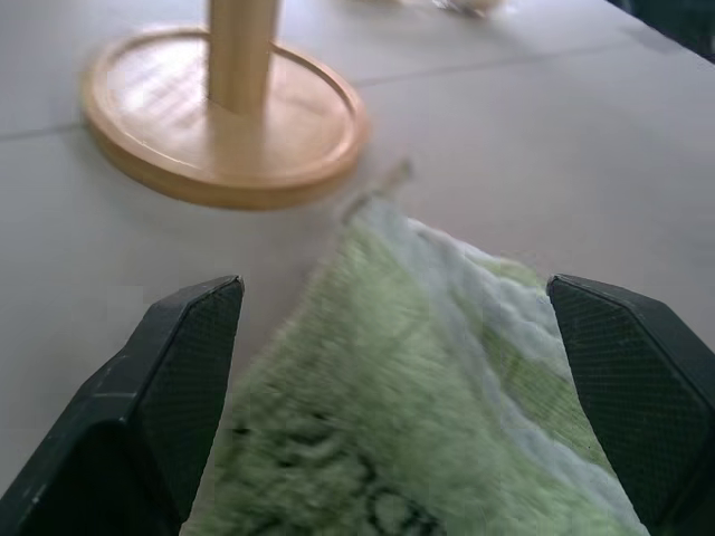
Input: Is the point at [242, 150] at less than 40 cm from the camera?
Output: Yes
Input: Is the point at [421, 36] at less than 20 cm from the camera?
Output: No
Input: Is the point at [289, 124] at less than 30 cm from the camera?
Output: Yes
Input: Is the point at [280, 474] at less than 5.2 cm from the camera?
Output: No
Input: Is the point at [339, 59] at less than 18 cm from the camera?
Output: No
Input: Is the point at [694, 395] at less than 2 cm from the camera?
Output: No
